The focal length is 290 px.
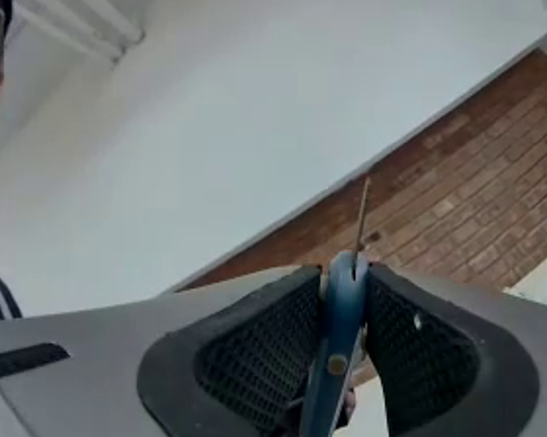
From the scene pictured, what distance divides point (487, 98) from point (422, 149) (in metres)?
0.332

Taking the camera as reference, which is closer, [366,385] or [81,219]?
[366,385]

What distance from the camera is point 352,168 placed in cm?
94.3

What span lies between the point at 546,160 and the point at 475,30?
1.836 ft

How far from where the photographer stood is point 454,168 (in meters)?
0.917

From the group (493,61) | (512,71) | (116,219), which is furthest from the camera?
(116,219)

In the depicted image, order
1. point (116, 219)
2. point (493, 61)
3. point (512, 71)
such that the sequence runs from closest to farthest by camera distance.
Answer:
point (493, 61), point (512, 71), point (116, 219)

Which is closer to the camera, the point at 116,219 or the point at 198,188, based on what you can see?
the point at 198,188

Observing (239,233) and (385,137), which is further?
(239,233)

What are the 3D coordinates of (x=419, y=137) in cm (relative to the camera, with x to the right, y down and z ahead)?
(53.2, -28.0, 97.1)

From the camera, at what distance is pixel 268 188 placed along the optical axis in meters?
1.066

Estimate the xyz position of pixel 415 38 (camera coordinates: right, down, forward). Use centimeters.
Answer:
(50.3, -64.0, 84.5)

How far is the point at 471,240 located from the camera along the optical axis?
89.2cm

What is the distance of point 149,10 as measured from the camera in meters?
1.493

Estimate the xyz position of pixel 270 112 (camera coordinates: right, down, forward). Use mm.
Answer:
(-21, -396, 1079)

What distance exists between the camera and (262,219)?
3.513ft

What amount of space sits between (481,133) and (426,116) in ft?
0.841

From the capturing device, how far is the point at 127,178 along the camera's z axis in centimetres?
137.0

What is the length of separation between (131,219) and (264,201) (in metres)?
0.658

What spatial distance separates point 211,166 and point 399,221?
739 mm

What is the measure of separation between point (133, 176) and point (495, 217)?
149.3 centimetres

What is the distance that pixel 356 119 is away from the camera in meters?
0.938

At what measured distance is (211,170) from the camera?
1.172 metres
